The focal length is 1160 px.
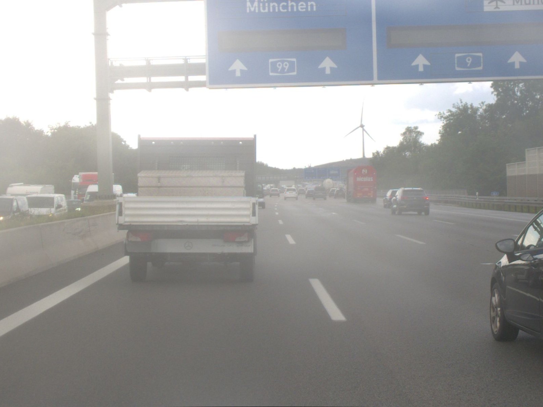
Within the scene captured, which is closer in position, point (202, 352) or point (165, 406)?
point (165, 406)

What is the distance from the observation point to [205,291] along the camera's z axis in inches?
675

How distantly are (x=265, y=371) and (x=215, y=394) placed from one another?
44.2 inches

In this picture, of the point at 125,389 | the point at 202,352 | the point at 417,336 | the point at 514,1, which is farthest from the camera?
the point at 514,1

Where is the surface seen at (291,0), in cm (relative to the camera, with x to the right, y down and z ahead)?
(76, -786, 4526)

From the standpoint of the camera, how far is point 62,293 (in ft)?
55.0

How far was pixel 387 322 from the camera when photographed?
43.9 feet

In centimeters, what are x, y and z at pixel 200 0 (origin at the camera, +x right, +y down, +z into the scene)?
(-278, -787, 4522)

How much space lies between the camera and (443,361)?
1033 cm

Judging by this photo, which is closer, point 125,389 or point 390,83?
point 125,389

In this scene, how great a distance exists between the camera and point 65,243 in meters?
23.0

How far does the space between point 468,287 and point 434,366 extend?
807cm

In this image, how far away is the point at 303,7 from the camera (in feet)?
149

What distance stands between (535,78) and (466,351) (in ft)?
118

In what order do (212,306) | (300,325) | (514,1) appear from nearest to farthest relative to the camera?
(300,325), (212,306), (514,1)

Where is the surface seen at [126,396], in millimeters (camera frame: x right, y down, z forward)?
(-1054, 1394, 8454)

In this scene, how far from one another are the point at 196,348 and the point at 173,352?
24 cm

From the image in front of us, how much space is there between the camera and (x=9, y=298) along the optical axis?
15897 millimetres

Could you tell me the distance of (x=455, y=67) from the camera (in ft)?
149

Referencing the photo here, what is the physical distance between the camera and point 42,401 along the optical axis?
8.34 meters

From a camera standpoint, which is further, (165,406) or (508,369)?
(508,369)

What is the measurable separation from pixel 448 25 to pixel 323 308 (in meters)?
32.0

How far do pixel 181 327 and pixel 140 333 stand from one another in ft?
1.86
